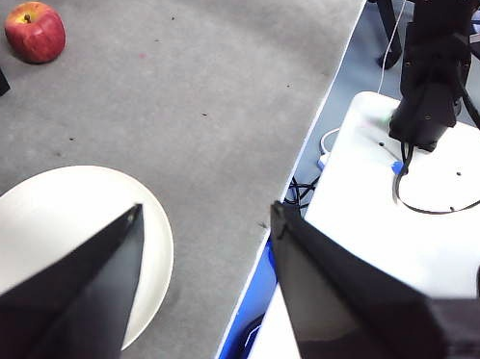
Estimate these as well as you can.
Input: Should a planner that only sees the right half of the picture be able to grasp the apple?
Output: no
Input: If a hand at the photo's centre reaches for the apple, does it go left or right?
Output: left
